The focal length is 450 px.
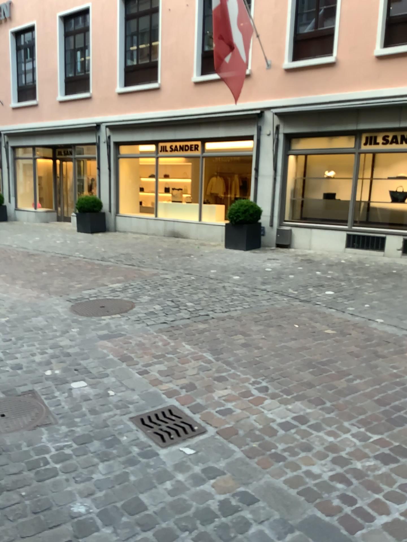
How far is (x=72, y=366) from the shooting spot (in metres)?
3.43

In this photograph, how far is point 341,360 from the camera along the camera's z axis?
360 cm

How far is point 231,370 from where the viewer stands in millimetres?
3398

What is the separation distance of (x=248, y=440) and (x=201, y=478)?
0.42 meters

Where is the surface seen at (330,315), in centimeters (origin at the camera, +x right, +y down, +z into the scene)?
(139, 55, 489)

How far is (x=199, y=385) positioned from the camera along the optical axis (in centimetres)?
314

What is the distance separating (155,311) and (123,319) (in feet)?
1.44

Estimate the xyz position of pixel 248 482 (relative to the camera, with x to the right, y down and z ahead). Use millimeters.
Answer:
(210, 1007, 2078)

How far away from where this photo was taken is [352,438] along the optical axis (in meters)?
2.46

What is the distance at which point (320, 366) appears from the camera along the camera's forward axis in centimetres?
346

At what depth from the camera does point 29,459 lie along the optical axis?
2217 millimetres

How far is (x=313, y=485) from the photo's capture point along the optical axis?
81.3 inches

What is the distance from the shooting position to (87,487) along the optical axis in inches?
79.6

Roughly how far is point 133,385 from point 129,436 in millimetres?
680

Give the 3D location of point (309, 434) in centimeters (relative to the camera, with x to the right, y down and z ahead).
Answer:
(59, 94, 250)

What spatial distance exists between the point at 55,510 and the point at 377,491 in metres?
1.41
